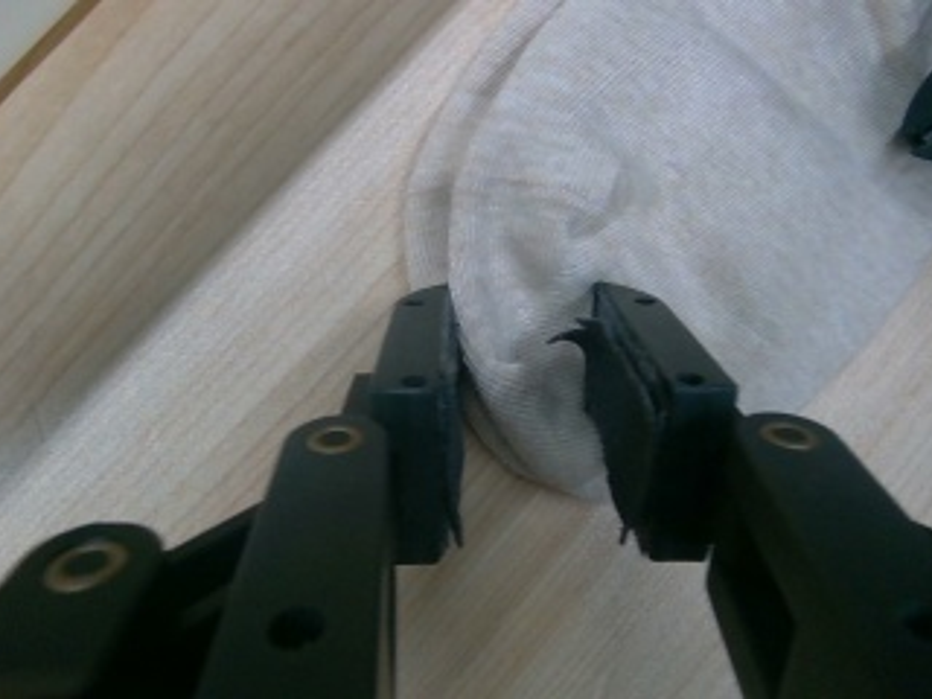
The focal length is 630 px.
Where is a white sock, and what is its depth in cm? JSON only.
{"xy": [659, 155], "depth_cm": 10.0}
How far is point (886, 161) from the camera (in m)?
0.117
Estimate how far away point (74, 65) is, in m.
0.106
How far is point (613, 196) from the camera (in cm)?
9.9
